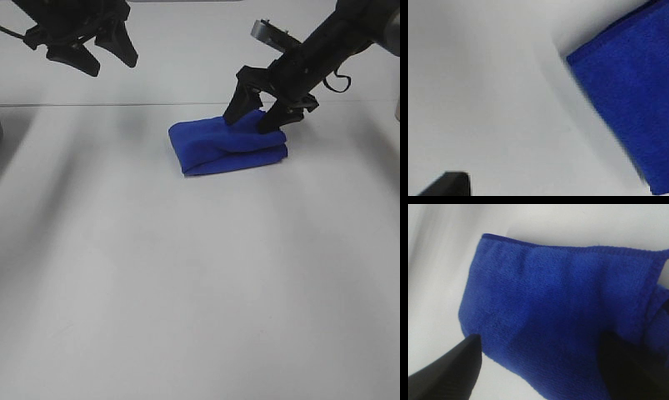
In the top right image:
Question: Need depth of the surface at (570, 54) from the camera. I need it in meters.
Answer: 0.294 meters

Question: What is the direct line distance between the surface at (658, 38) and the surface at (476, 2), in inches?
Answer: 4.5 inches

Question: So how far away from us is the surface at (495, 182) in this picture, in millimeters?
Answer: 280 millimeters

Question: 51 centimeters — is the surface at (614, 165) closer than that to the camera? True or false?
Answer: true

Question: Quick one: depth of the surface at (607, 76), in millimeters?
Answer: 283 millimeters

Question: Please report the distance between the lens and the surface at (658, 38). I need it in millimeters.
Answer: 288 millimeters

